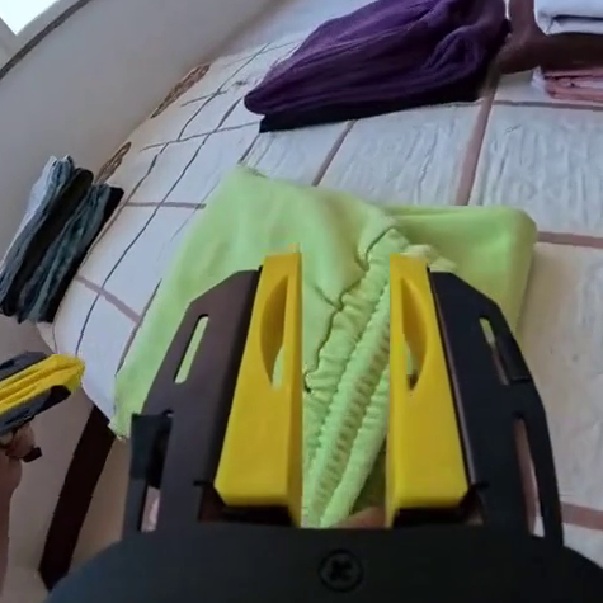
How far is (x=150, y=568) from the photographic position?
0.150ft

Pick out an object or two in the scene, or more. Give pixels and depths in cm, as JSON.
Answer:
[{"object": "pants", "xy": [483, 243], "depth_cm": 23.3}]

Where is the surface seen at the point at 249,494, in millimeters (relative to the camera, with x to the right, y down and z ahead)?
(-11, 36, 61)

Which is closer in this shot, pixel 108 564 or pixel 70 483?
pixel 108 564

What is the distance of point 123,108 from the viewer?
111.2 centimetres

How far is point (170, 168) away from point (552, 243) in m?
0.732

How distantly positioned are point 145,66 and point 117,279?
1.024 meters

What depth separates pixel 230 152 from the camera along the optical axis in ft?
1.979

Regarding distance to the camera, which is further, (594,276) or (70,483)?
(70,483)

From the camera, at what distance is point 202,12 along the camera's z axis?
3.890 ft

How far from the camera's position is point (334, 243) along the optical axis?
0.853 ft

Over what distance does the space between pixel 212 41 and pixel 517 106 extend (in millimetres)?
1423

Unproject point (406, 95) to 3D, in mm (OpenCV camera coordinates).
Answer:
(131, -270, 407)

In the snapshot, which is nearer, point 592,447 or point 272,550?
point 272,550

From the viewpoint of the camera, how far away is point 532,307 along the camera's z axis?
22.3 centimetres

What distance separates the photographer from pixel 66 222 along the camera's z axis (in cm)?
72.8

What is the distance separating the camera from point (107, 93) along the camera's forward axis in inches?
41.47

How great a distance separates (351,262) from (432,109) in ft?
0.957
